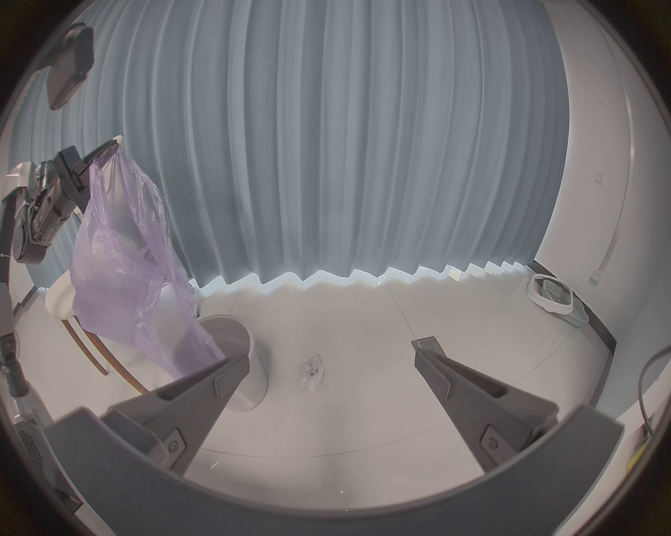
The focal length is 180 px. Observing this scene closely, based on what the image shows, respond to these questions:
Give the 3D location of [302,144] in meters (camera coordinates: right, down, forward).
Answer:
(-0.117, -0.448, 0.570)

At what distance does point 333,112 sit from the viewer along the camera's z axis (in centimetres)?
54.6

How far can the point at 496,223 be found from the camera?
2.667 feet

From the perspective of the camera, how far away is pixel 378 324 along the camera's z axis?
2.585ft

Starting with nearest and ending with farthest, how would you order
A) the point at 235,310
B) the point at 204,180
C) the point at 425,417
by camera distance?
the point at 425,417 → the point at 204,180 → the point at 235,310

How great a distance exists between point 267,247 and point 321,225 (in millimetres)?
283

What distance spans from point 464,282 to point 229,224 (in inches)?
54.70

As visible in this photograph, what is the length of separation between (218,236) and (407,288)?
1.010 m

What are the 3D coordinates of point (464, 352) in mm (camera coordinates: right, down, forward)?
(557, 361, 635)

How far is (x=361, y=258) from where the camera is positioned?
95.8 cm

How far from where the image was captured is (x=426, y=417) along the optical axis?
44.6 centimetres

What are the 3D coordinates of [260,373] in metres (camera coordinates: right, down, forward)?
(-0.224, 0.316, 0.475)

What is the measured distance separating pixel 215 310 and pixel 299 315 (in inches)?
16.96

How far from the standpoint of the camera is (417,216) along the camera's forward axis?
797 millimetres

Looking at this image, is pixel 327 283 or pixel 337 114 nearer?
pixel 337 114

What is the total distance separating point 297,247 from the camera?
87.9 centimetres

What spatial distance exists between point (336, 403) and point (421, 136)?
1.036 meters

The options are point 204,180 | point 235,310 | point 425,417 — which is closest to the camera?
point 425,417

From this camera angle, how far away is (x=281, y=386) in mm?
546

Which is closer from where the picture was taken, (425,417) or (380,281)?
(425,417)

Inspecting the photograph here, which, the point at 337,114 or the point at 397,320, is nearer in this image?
the point at 337,114

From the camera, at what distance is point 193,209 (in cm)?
67.8

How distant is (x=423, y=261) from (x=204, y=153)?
3.814 ft
